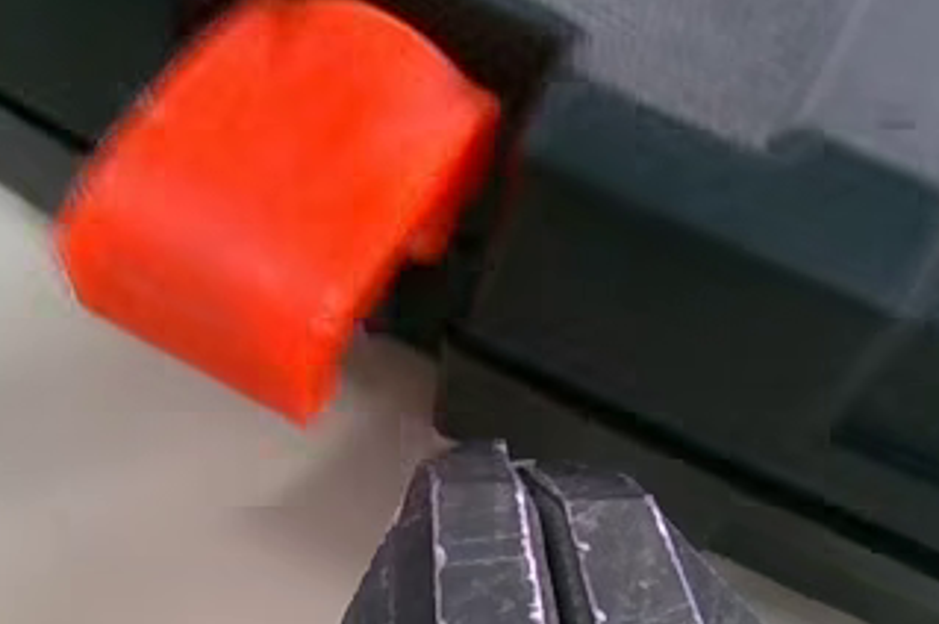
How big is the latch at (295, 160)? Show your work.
True size ~ 3.6 cm
Endpoints: (159, 350), (399, 18)
Size in pixels = sqrt((399 - 159)**2 + (350 - 18)**2) = 410 px
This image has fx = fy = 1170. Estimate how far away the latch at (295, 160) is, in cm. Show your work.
Depth = focal length * true size / size in pixels = 1170 * 3.6 / 410 = 10.3 cm
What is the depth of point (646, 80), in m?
0.10
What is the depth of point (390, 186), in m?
0.10
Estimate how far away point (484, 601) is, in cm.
7.0
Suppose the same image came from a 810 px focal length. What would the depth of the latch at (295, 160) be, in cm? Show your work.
Depth = focal length * true size / size in pixels = 810 * 3.6 / 410 = 7.1 cm
